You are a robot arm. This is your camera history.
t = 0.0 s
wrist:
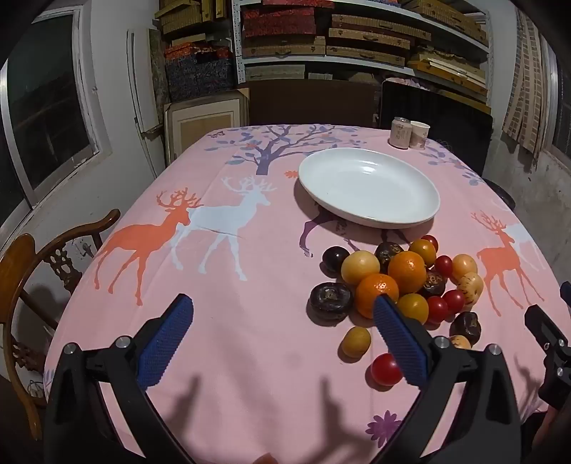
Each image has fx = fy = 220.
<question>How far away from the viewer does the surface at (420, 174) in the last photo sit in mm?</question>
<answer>approx. 365 mm</answer>
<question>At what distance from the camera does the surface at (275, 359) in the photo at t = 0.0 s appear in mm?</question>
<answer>approx. 175 mm</answer>
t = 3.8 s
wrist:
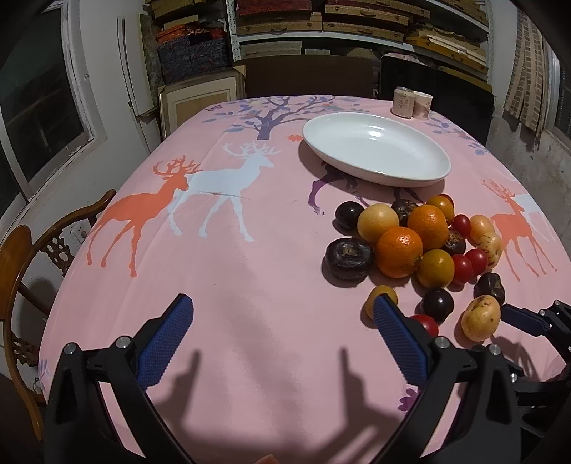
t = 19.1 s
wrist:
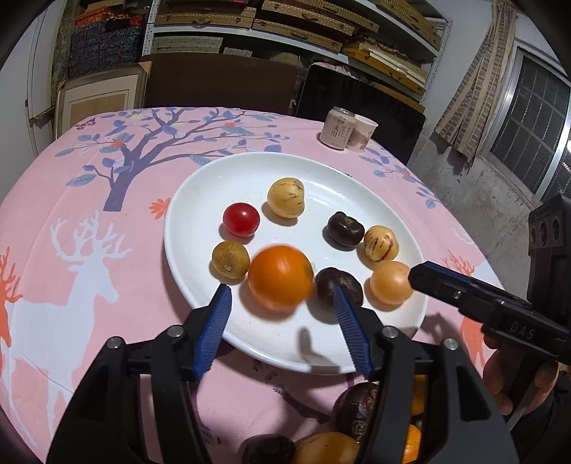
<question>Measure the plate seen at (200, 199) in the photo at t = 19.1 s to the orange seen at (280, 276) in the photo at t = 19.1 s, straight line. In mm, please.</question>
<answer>approx. 116 mm</answer>
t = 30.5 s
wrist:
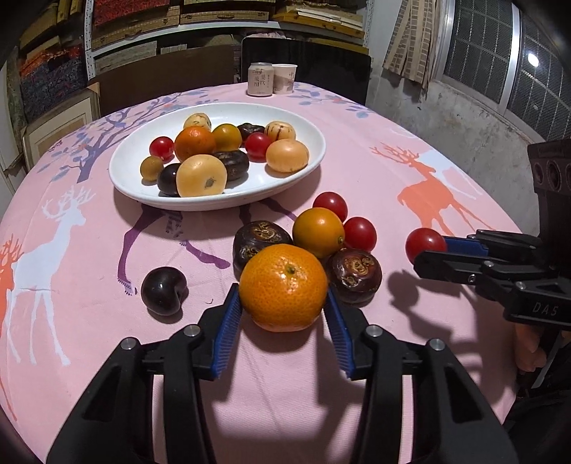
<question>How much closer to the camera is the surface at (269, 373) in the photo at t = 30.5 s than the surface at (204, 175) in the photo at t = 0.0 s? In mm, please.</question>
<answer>318 mm</answer>
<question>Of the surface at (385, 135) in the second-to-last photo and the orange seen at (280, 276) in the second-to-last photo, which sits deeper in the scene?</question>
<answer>the surface at (385, 135) in the second-to-last photo</answer>
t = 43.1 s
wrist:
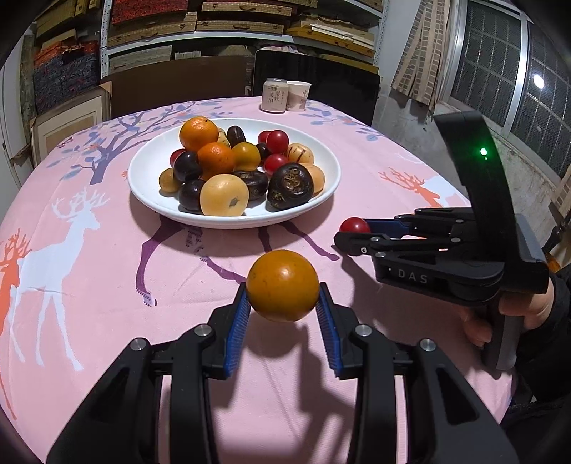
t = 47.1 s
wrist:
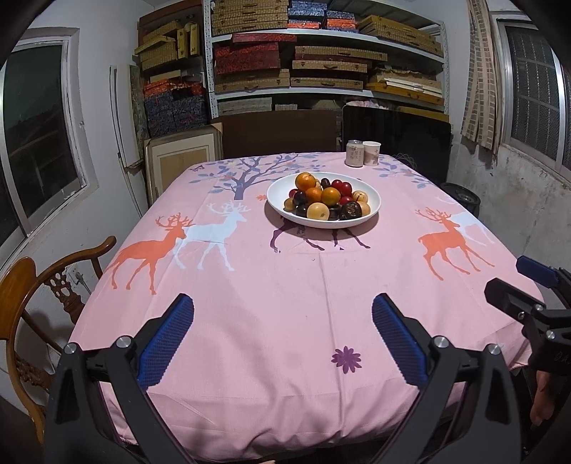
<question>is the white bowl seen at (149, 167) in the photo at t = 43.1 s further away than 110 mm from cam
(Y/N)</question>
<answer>Y</answer>
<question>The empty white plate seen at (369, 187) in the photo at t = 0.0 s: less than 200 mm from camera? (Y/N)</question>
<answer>N</answer>
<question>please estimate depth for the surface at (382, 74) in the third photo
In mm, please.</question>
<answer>approx. 1053 mm</answer>
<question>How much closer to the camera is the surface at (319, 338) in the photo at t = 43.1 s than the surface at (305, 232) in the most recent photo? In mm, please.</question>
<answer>275 mm</answer>
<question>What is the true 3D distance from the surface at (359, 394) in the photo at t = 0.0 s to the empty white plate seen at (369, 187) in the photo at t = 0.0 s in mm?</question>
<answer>approx. 333 mm</answer>
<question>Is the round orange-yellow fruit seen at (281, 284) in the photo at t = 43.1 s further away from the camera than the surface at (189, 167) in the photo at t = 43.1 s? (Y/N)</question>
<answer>N</answer>
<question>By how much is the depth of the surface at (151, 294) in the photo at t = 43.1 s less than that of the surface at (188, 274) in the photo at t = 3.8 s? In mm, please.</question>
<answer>50 mm</answer>
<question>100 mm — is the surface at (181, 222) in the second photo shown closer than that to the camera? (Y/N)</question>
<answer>N</answer>
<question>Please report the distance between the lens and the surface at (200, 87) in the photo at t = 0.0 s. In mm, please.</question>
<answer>approx. 1272 mm</answer>
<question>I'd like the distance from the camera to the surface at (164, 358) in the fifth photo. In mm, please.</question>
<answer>approx. 64 mm</answer>
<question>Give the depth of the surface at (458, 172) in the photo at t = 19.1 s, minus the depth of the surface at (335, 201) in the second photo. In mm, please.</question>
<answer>860 mm</answer>
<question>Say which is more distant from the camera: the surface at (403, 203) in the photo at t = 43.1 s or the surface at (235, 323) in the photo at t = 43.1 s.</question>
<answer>the surface at (403, 203) in the photo at t = 43.1 s</answer>
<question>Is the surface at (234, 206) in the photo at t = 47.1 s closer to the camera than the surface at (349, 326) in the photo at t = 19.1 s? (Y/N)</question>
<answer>N</answer>
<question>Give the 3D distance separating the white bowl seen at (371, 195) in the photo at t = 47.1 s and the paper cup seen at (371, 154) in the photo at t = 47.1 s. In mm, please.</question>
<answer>approx. 317 mm</answer>
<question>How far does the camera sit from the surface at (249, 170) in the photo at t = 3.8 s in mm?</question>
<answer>approx. 311 mm</answer>
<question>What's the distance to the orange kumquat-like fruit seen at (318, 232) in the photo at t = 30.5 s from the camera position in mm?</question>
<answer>approx. 142 mm</answer>
